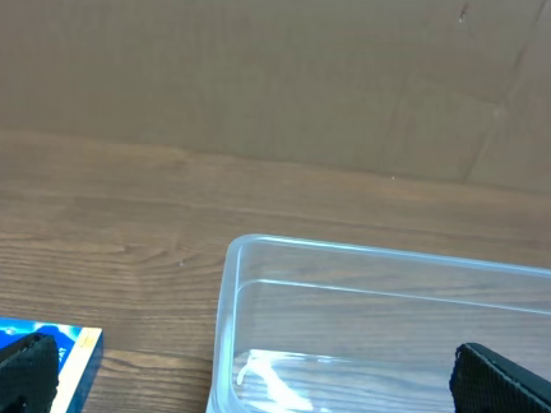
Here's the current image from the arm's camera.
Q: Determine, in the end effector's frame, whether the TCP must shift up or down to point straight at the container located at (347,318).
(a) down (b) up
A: (a) down
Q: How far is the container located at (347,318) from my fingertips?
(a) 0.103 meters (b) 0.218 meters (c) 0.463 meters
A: (b) 0.218 meters
